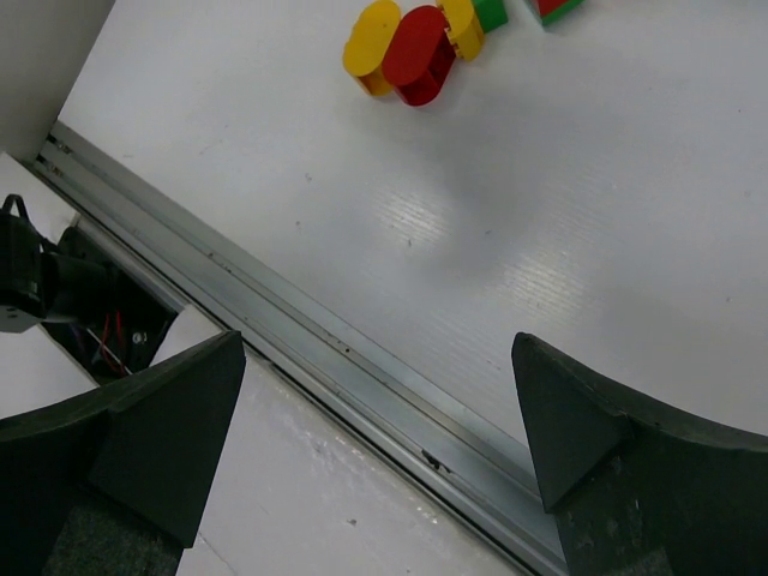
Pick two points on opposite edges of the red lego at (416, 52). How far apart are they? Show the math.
Real size ~ 4.8 cm
Endpoints: (391, 40), (449, 69)
Size in pixels = sqrt((449 - 391)**2 + (69 - 40)**2) = 65 px
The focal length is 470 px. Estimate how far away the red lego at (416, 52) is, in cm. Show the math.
Depth = focal length * real size / size in pixels = 470 * 4.8 / 65 = 34.7 cm
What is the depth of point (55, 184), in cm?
57.3
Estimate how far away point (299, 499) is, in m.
0.346
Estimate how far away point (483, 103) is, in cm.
34.4
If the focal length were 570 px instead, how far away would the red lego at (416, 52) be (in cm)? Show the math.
Depth = focal length * real size / size in pixels = 570 * 4.8 / 65 = 42.1 cm
